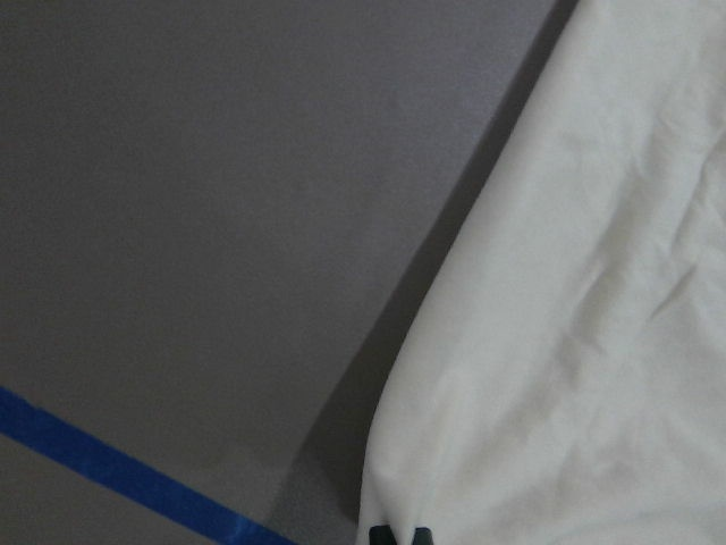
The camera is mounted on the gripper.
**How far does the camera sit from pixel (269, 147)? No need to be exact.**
0.15 m.

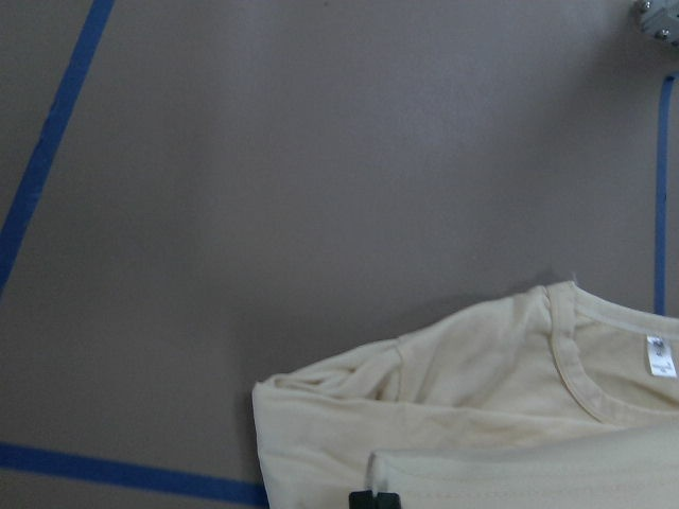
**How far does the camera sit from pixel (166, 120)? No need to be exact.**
0.27 m.

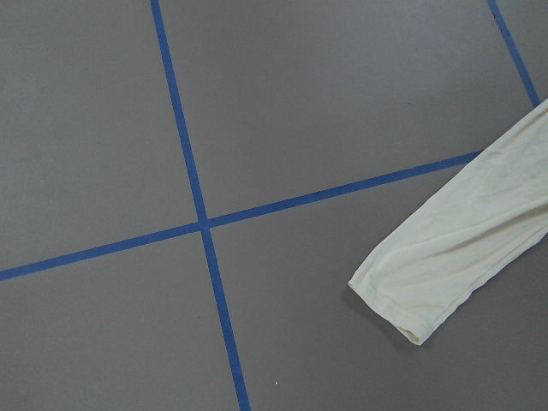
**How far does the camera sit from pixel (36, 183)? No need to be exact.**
0.43 m.

